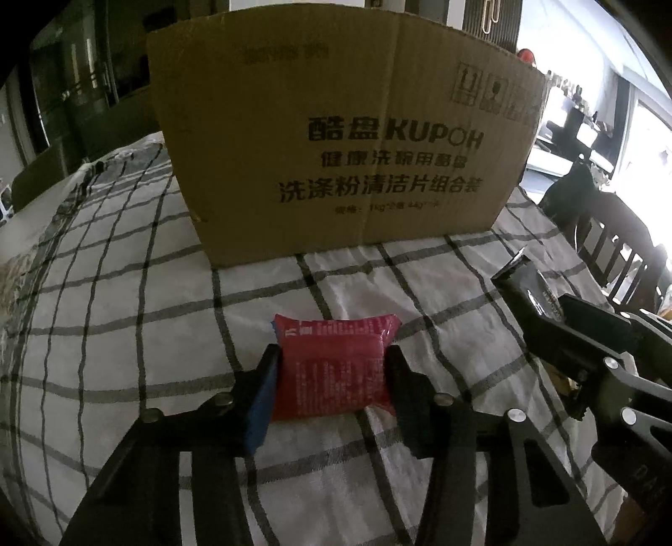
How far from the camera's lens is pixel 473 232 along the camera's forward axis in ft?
0.642

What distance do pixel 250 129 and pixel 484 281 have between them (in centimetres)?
17.6

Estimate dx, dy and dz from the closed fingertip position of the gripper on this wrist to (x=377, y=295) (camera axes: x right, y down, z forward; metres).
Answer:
(0.027, -0.029, 0.023)

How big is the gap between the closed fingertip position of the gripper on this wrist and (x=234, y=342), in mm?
54

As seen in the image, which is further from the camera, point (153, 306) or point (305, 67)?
point (153, 306)

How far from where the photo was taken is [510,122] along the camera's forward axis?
0.106m

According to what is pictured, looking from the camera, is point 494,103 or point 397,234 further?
point 397,234

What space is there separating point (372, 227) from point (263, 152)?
0.283 feet

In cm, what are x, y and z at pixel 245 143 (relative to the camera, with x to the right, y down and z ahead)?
(-3.9, -6.3, 9.8)

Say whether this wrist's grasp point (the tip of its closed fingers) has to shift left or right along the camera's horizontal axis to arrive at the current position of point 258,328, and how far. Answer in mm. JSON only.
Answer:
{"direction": "left", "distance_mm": 41}

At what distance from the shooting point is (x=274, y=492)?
0.087m

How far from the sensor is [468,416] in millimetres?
66

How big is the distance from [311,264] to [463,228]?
12.5cm

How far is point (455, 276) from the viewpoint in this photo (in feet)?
0.549

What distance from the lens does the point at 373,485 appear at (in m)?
0.091

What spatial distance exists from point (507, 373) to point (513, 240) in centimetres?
13.5

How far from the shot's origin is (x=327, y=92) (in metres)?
0.087

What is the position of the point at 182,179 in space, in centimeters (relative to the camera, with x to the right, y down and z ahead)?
(-7.3, -5.1, 10.2)

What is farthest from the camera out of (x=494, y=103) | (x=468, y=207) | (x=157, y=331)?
(x=468, y=207)

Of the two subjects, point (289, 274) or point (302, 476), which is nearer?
point (302, 476)

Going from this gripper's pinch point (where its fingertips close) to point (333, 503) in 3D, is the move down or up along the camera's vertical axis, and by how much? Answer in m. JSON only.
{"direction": "down", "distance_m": 0.063}

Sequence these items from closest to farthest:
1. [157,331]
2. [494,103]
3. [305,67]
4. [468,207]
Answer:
[305,67] → [494,103] → [157,331] → [468,207]

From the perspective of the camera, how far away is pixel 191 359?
124 millimetres

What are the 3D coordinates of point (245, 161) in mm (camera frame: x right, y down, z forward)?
(-41, -58, 106)

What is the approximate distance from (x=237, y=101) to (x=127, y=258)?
6.67 inches

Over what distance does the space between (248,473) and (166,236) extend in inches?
7.41

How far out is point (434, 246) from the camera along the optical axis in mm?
184
